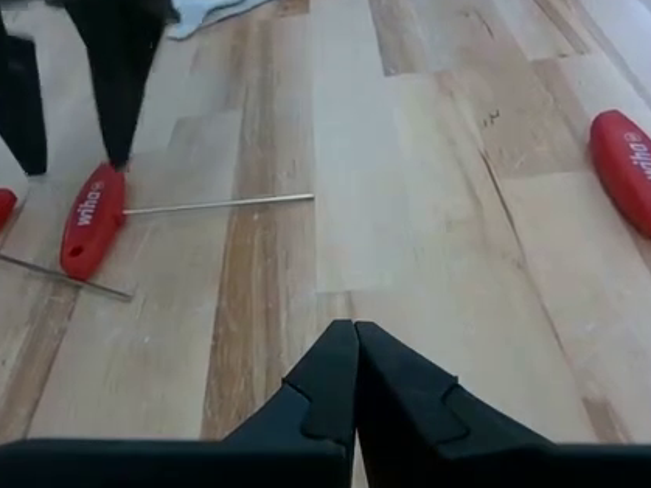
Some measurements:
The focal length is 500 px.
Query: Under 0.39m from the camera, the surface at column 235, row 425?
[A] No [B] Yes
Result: [B]
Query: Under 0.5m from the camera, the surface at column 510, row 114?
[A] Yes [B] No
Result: [A]
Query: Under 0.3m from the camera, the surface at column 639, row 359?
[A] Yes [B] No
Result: [A]
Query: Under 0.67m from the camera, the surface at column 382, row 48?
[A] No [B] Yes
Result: [B]
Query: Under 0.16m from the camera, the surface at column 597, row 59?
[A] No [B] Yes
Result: [A]
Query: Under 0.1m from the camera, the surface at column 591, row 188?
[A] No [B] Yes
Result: [A]
